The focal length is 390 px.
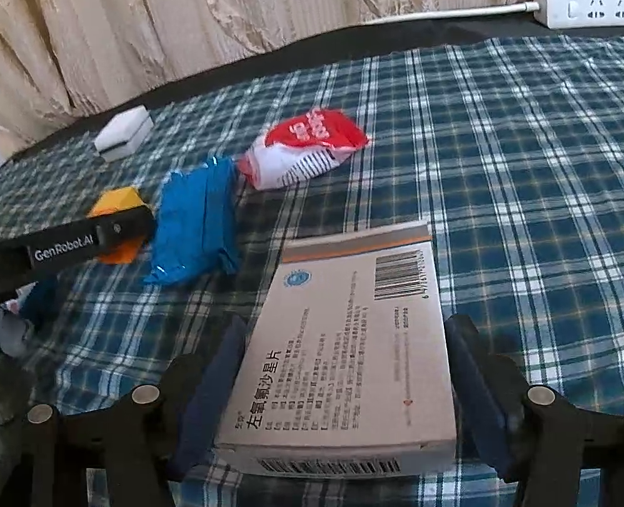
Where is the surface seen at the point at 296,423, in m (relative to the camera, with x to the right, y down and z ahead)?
(-0.005, 0.044, 0.094)

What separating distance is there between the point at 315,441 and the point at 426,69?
0.29 metres

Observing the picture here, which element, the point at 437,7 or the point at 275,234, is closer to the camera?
the point at 275,234

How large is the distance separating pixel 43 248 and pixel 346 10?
36.9 centimetres

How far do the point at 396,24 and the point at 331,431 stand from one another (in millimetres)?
391

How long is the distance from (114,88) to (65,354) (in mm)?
402

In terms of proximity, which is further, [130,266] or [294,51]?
[294,51]

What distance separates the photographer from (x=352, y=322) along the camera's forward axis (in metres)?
0.12

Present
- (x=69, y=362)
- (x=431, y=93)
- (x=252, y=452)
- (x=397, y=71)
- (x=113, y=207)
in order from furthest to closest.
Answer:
(x=397, y=71) → (x=431, y=93) → (x=113, y=207) → (x=69, y=362) → (x=252, y=452)

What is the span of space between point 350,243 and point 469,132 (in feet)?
0.39

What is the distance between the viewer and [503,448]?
66 millimetres

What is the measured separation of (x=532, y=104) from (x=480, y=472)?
0.735 feet

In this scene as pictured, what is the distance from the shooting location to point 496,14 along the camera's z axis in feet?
1.02

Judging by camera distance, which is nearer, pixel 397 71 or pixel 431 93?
pixel 431 93

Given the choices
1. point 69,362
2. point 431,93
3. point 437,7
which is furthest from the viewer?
point 437,7

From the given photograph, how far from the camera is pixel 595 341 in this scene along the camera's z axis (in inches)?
4.53

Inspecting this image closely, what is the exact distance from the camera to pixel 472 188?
0.18 meters

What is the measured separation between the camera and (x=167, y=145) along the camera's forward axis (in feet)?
1.07

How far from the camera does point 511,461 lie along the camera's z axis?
0.204ft

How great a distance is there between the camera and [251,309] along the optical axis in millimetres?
179

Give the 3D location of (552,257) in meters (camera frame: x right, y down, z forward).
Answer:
(0.104, 0.004, 0.145)

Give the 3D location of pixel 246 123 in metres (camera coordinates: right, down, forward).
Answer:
(-0.055, -0.105, 0.301)

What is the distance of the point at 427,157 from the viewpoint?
21.0 centimetres
